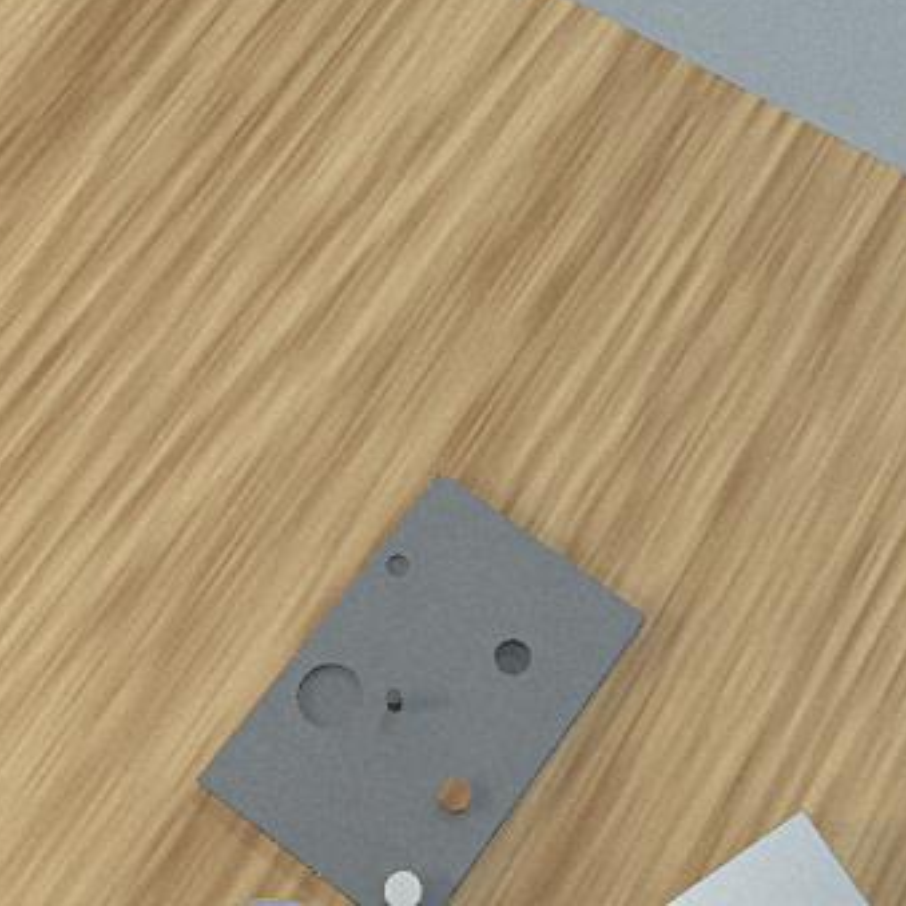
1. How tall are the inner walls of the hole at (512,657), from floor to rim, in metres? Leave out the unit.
0.008
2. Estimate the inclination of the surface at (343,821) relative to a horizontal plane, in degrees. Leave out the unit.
0
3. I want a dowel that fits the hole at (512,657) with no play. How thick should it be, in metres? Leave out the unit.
0.013
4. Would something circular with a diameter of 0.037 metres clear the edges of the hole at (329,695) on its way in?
no
